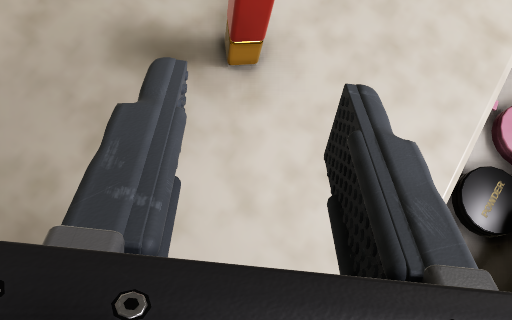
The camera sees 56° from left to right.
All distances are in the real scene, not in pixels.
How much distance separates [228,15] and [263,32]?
2.2 cm

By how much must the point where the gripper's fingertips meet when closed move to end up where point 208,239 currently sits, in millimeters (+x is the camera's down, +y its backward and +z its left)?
(60, -115, 28)

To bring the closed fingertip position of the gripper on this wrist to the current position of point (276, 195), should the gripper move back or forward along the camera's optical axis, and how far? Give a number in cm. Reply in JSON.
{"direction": "forward", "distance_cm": 12.7}

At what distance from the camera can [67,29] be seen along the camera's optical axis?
0.295m

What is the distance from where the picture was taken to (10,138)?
0.889 ft

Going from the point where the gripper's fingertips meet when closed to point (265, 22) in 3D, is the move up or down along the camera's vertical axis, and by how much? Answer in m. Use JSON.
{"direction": "up", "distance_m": 0.058}

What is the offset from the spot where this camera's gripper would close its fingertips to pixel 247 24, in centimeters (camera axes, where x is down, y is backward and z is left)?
(-5.6, -10.3, 0.6)

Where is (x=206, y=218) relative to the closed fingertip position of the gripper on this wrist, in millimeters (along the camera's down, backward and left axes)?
(48, -118, 29)

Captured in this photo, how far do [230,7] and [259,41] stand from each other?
2.9cm

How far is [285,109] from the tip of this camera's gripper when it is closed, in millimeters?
146

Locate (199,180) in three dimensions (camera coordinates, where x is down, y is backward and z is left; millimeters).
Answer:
(12, -277, 32)

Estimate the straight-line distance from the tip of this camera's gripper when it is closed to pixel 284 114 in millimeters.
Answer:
144

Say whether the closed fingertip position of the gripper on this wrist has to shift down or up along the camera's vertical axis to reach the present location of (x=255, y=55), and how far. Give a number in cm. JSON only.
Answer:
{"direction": "up", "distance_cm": 4.7}

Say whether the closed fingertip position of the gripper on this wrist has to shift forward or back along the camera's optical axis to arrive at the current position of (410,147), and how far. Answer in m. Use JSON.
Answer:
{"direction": "back", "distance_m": 0.032}

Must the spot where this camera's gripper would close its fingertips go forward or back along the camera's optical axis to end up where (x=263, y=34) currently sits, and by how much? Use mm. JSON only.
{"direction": "forward", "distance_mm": 115}

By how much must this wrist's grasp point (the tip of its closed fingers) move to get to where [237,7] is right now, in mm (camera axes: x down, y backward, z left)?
(-61, -88, 11)

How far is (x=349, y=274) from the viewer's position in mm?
115

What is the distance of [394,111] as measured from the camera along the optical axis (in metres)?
0.305

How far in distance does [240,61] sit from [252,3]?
5.9 centimetres

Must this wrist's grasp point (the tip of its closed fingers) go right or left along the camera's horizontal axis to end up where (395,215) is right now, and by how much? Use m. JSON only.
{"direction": "right", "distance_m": 0.027}
